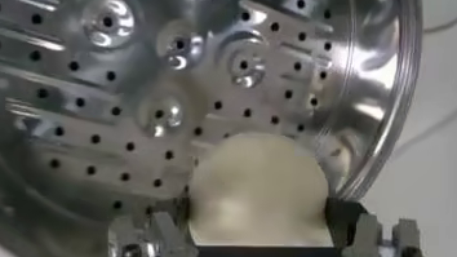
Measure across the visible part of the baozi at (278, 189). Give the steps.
Physical size ≈ 7.6 cm
Opposite edges: (189, 189), (328, 189)
Apparent size = 328 − 189 = 139 px
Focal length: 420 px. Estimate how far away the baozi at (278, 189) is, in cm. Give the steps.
Depth = focal length × physical size ÷ apparent size = 420 × 7.6 ÷ 139 = 23.0 cm
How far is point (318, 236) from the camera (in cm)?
22.3
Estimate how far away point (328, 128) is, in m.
0.350
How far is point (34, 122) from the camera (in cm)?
28.3
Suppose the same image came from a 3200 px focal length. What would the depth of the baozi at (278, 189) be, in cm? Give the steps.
Depth = focal length × physical size ÷ apparent size = 3200 × 7.6 ÷ 139 = 175.0 cm
